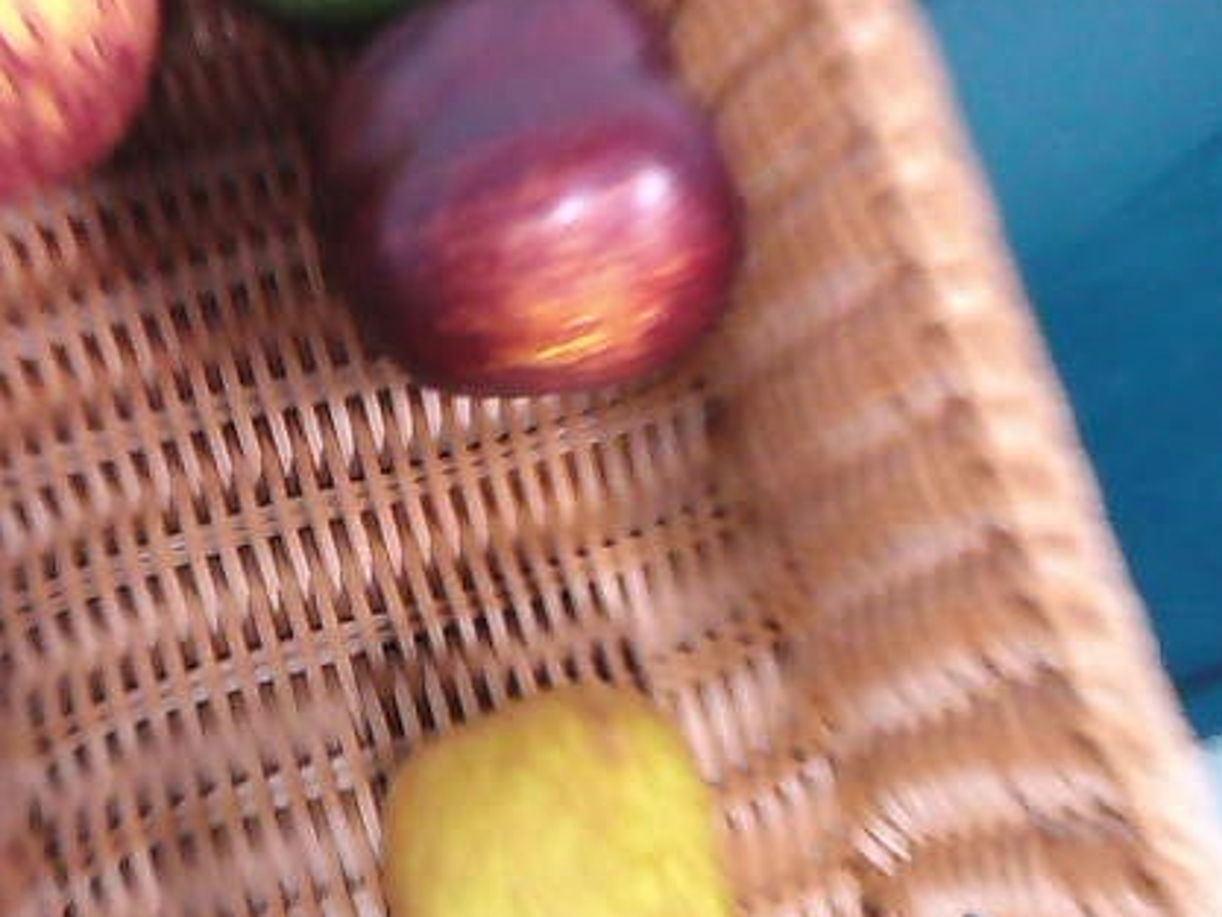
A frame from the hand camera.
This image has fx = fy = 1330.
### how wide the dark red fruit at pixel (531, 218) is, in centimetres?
Around 5.9 cm, I'd say.

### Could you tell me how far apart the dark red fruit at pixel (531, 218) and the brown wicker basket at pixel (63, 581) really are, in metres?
Looks like 0.101 m.

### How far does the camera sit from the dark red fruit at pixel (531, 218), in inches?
Maybe 7.3 in.

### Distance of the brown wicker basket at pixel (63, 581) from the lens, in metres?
Approximately 0.223 m.

